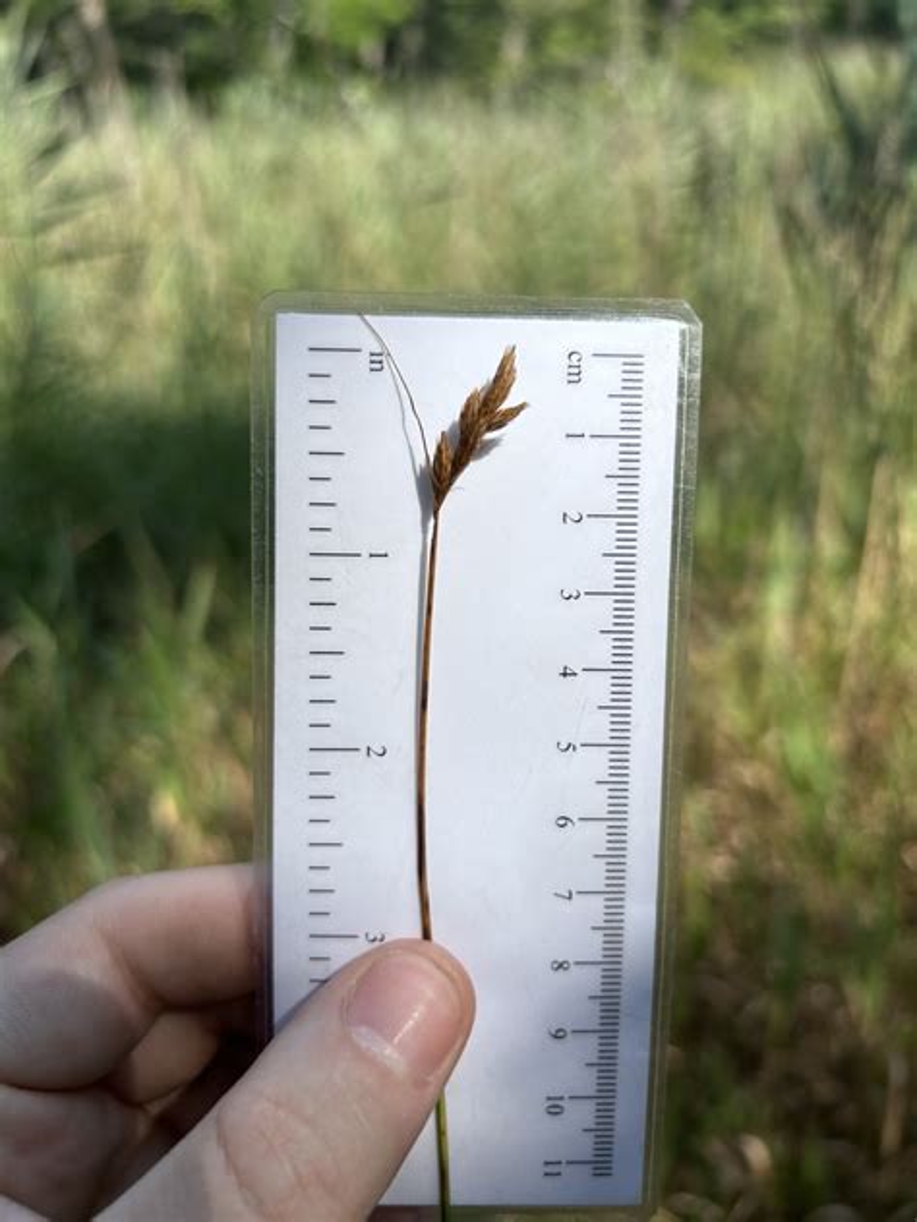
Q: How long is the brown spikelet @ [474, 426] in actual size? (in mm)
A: 22 millimeters
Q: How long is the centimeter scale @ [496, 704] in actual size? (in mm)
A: 119 millimeters
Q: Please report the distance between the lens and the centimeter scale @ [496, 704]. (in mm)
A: 233 millimeters
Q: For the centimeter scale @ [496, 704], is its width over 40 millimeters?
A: Yes
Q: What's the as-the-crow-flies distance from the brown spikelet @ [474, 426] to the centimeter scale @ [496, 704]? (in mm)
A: 37 millimeters
